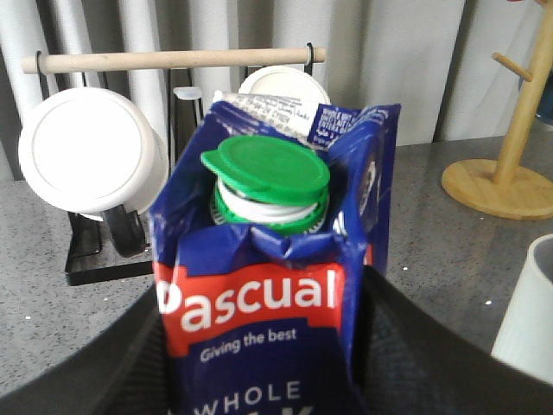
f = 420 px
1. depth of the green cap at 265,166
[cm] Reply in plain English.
The distance from the camera to the green cap at 265,166 is 9.6 cm.
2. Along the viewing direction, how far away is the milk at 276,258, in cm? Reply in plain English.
Along the camera's viewing axis, the milk at 276,258 is 8.7 cm out.
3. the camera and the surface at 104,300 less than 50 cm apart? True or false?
True.
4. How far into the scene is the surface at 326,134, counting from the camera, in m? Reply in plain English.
Relative to the camera, the surface at 326,134 sits at a depth of 0.122 m.
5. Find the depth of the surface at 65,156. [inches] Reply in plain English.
From the viewpoint of this photo, the surface at 65,156 is 11.0 in away.
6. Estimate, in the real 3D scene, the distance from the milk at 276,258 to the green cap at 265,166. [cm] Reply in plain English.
The segment joining the milk at 276,258 and the green cap at 265,166 has a length of 2.1 cm.
